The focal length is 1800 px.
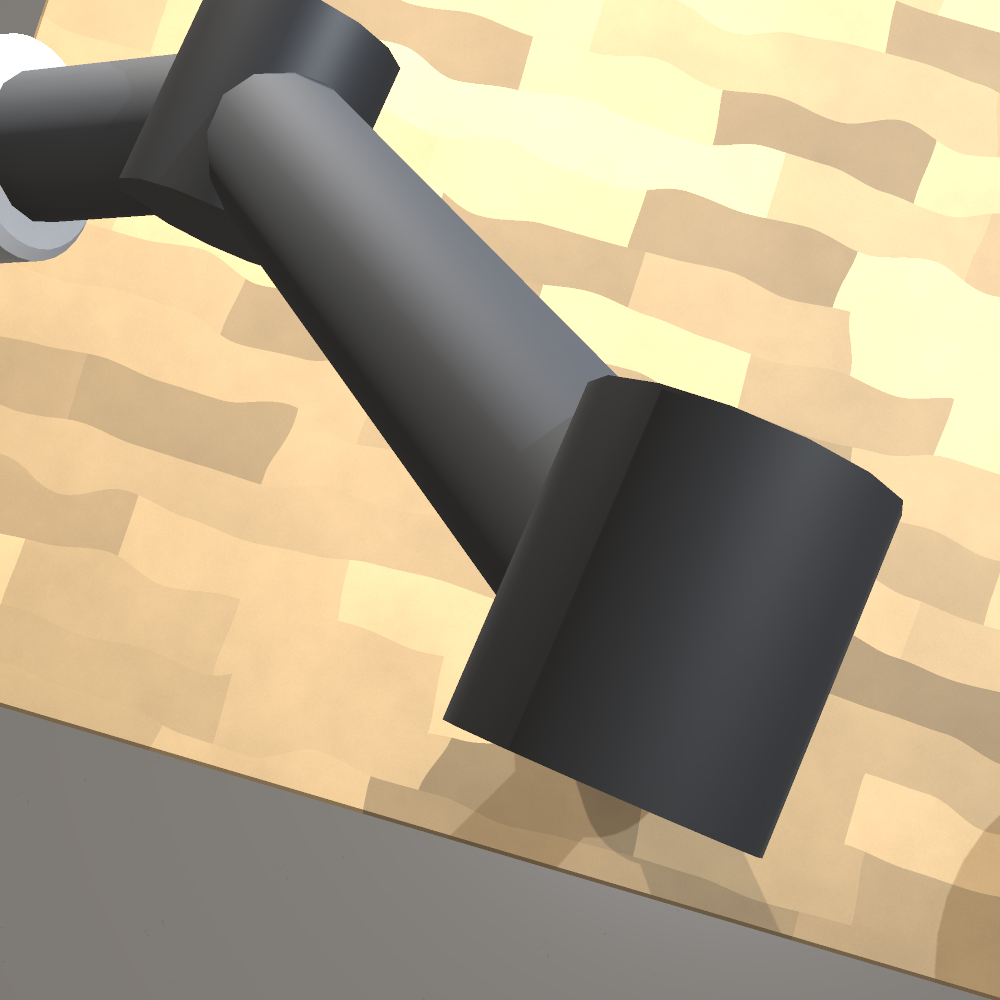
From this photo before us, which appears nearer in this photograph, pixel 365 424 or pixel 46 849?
pixel 365 424

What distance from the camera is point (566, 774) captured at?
0.822 ft

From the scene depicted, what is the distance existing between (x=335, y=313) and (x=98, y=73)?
0.486 feet

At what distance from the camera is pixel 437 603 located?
0.852 m

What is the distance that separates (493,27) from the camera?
88.6cm

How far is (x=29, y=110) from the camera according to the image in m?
0.466

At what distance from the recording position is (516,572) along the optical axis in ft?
0.892

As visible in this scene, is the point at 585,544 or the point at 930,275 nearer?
the point at 585,544

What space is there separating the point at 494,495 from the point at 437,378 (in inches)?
1.35

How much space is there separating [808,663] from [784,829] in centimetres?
59.9

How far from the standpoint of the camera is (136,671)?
0.848 m

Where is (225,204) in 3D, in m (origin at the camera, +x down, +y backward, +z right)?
(-0.070, -0.425, -0.065)

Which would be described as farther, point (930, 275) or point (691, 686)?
point (930, 275)

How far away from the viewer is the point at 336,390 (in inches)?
34.02

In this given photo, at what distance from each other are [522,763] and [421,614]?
84mm

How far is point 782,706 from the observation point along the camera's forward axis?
0.258 metres

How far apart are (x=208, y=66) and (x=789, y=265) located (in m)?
0.481

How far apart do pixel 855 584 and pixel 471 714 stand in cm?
5.9

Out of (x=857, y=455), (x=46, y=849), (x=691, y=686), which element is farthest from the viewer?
(x=46, y=849)

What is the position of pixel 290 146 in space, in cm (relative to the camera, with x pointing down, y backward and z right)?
(-7.8, -40.0, -4.7)

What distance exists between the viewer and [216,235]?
46.6cm

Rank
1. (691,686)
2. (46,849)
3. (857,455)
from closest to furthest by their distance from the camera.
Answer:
(691,686) → (857,455) → (46,849)

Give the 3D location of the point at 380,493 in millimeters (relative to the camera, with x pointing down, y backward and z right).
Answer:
(-3, -858, -57)
